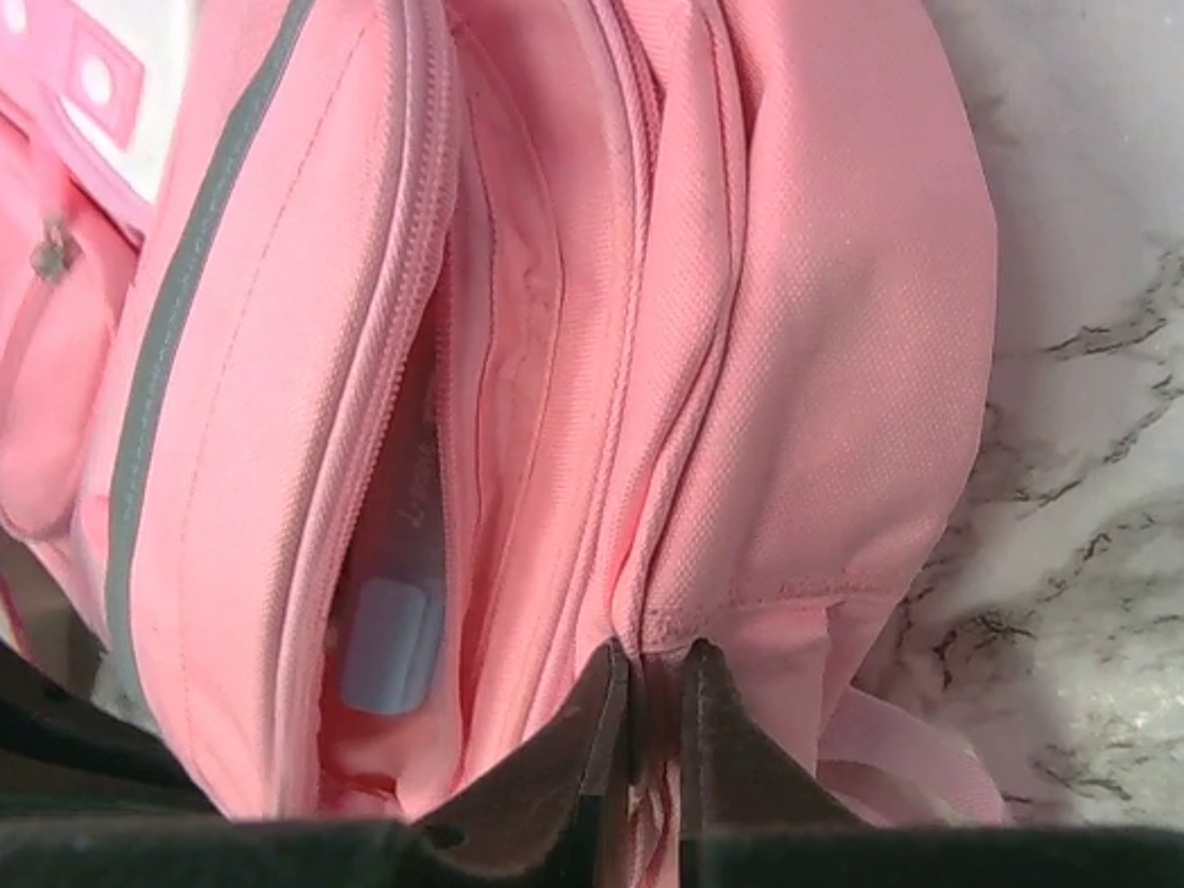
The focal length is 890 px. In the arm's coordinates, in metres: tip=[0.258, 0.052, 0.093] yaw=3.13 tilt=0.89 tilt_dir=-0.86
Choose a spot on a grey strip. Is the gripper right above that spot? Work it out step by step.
Grey strip: pixel (186, 270)
Going straight down, the gripper lands at: (892, 566)
Gap right in the picture ≈ -0.085 m
Gap up in the picture ≈ 0.067 m
Picture right, in the arm's axes = (cos(yaw), sin(yaw)) = (cos(3.13), sin(3.13)) = (-1.000, 0.012)
Picture up, in the arm's axes = (-sin(yaw), cos(yaw)) = (-0.012, -1.000)
Move = gap right · picture right + gap up · picture up = -0.085 · (-1.000, 0.012) + 0.067 · (-0.012, -1.000) = (0.084, -0.068) m
Goal = tip + move = (0.258, 0.052) + (0.084, -0.068) = (0.342, -0.016) m
Length of the move = √(0.084² + (-0.068)²) = 0.108 m
Lined up (within 0.02 m)? 0.108 ≥ 0.02, so no
